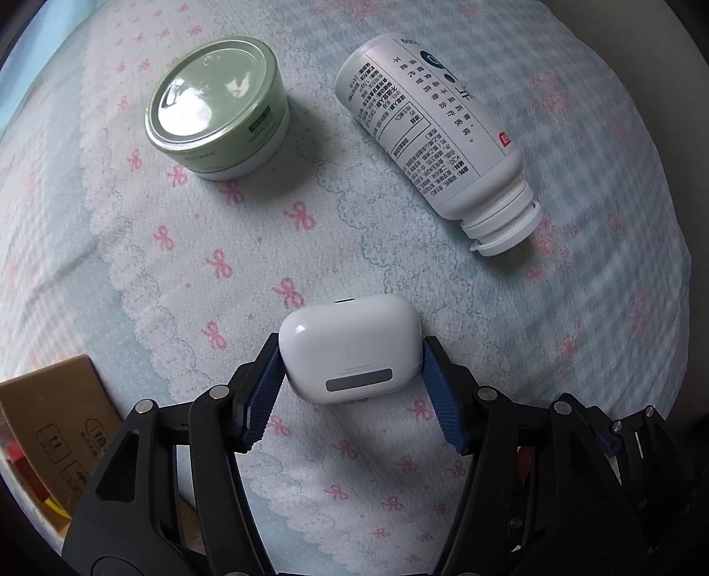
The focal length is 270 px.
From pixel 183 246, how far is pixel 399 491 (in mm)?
194

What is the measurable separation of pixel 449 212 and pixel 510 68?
136 millimetres

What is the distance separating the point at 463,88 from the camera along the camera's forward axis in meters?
0.087

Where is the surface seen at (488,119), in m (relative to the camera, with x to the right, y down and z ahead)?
(0.053, -0.061, 0.088)

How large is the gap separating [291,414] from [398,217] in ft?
0.380

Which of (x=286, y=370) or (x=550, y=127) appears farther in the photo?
(x=550, y=127)

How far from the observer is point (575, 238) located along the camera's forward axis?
0.430ft

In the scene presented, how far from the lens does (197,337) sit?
0.126 metres

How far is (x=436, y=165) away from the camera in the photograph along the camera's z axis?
9.5 cm

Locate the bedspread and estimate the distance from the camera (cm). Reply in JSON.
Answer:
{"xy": [133, 275], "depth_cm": 12.2}

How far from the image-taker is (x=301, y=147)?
12.8 centimetres

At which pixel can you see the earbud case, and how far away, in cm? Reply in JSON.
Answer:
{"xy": [350, 355], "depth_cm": 9.8}

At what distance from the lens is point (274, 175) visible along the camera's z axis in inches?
5.02

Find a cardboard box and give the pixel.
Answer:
(53, 417)

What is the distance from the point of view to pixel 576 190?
130 mm

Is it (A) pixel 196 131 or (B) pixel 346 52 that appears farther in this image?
(B) pixel 346 52

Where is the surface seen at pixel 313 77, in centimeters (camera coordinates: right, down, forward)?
(-2.4, -11.0, 12.6)

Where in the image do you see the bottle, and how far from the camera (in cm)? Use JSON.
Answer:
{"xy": [434, 138], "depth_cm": 9.0}

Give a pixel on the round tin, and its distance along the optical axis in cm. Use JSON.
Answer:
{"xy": [217, 109], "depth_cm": 8.8}

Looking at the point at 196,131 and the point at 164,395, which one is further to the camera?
the point at 164,395

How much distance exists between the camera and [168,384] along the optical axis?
12.6 cm

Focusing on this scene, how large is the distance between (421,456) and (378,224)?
13.4cm
